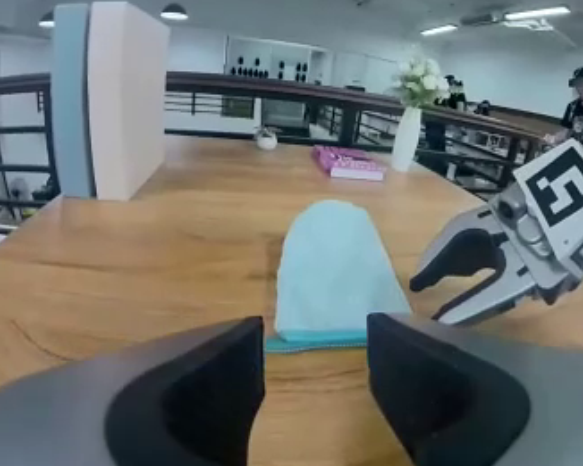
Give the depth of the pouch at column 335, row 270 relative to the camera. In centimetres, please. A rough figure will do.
Close to 30 centimetres.
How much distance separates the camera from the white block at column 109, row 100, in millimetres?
Looks like 340 millimetres.
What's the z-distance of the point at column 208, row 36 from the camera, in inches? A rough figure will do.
Roughly 183 inches.
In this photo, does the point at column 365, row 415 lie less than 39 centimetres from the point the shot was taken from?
yes
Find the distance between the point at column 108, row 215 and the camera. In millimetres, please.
387 millimetres, roughly.
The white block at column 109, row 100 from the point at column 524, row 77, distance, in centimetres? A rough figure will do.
~598 centimetres
